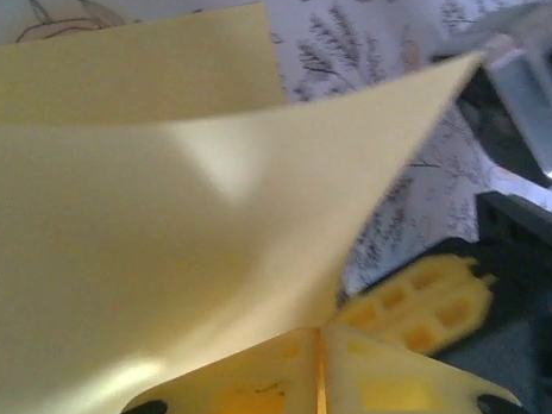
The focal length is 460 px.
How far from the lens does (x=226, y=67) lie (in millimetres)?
114

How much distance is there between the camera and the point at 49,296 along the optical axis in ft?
0.299

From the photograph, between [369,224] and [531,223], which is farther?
[369,224]

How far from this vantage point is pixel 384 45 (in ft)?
0.515

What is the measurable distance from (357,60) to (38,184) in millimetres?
102

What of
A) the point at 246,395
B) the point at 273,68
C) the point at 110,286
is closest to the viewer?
the point at 246,395

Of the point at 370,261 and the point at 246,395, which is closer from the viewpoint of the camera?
the point at 246,395

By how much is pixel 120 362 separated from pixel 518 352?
8.9 centimetres

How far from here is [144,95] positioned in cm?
10.0

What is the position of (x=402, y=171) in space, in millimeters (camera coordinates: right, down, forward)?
(48, -13, 171)

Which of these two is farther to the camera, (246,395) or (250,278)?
(250,278)

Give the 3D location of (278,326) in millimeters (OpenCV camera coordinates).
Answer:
(1, 34, 135)

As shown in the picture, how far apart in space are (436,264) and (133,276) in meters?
0.087

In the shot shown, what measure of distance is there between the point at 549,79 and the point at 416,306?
68 millimetres

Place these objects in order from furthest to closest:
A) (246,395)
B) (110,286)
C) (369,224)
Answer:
(369,224) > (110,286) > (246,395)

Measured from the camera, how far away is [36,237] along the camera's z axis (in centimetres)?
8.8

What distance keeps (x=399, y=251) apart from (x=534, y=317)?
0.231ft

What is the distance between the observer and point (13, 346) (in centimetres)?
8.8

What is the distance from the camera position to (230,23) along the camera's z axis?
0.113m

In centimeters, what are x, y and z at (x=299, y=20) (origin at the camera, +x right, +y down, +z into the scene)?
(0.7, -5.3, 12.9)

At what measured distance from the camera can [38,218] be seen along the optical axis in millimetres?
87

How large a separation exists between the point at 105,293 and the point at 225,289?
3.0 centimetres

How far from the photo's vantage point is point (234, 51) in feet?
0.377
